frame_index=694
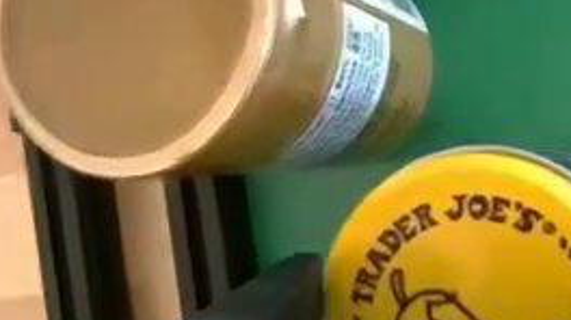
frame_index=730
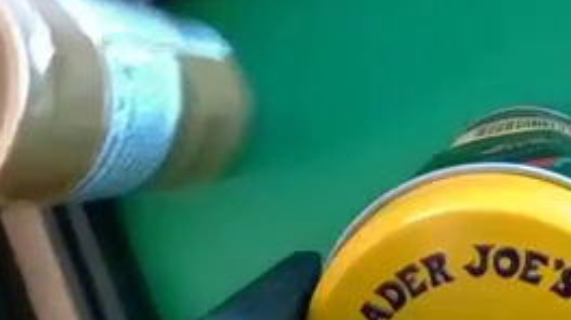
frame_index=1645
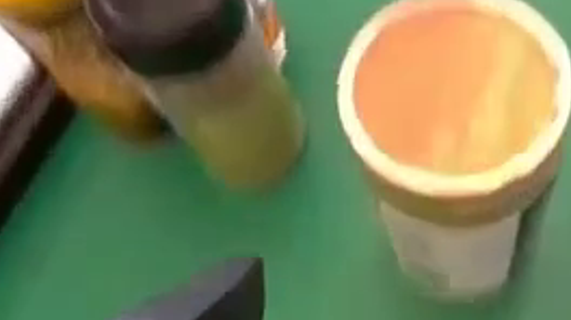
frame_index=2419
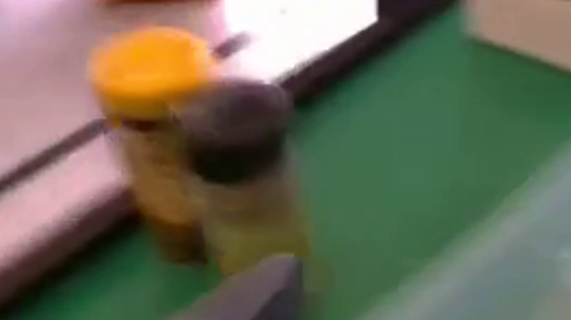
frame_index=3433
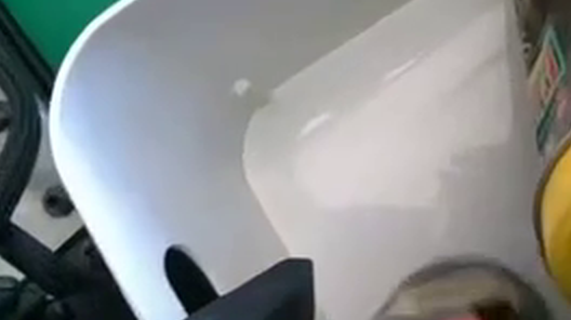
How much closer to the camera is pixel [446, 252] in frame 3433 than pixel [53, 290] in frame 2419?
16.7 cm.
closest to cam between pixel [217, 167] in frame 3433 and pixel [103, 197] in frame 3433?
Pixel [103, 197] in frame 3433.
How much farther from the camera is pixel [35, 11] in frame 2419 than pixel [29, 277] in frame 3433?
249.1 cm.
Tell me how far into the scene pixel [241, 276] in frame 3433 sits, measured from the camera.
17.3 cm.
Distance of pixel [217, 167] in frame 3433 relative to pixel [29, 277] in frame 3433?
5.2 cm.
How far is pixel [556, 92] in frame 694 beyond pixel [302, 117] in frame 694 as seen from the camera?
6.2 cm.
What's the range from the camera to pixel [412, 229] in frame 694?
9.8 cm.
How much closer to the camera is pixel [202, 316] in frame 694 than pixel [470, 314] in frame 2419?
18.1 cm.
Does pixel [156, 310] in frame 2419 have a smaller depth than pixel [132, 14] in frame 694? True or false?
False.
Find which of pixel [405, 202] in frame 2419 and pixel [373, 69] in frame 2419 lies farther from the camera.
Pixel [373, 69] in frame 2419.
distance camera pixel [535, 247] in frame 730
7.4 cm.
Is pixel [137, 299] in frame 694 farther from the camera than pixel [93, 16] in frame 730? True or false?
True.
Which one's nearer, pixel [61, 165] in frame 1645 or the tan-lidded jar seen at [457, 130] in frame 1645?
The tan-lidded jar seen at [457, 130] in frame 1645.
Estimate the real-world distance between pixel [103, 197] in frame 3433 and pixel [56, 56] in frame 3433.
10.9 cm.
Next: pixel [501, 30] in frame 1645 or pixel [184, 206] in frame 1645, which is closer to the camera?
Pixel [501, 30] in frame 1645.
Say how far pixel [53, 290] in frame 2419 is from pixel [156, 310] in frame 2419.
5.5 cm.
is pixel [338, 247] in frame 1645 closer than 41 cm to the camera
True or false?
True.
